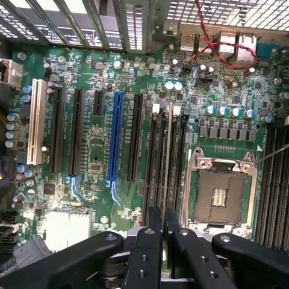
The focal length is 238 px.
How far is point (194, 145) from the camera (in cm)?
25.1
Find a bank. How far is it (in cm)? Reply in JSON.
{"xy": [179, 162], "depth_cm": 24.9}
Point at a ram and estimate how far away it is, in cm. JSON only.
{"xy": [164, 169], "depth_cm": 24.8}
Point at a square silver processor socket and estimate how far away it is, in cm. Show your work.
Location: (220, 196)
Edge pixels: (184, 185), (255, 192)
Size in the image = √((255 - 184)² + (192 - 185)²) = 71 px
Physical size ≈ 7.7 cm
Depth = focal length · physical size / size in the image = 238 · 7.7 / 71 = 25.8 cm
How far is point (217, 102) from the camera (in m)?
0.249
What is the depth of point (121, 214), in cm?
25.3
